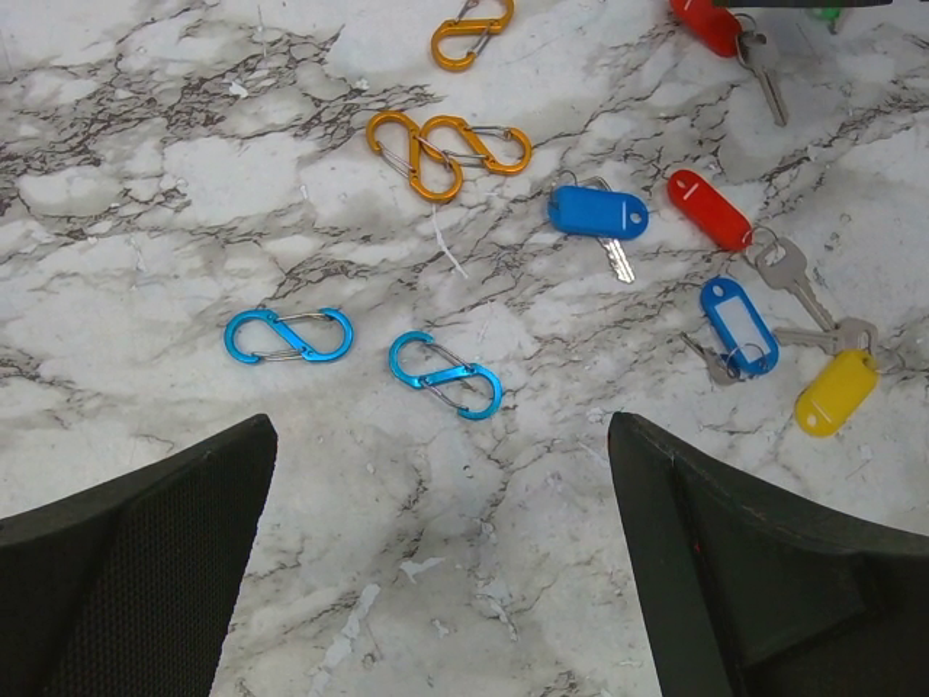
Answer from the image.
**If this image were projected onto a thin translucent screen, which side of the blue clip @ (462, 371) would the silver key @ (786, 275) seem to be on, right or left, to someone standing behind the screen?**
Left

**In a left-to-right scan of the image, is the silver key @ (786, 275) met after or before the midpoint?**
After

**If the gripper moves left in the camera's view, relative to the blue tag @ (578, 209) is it heading toward it or away from it?**
Away from it

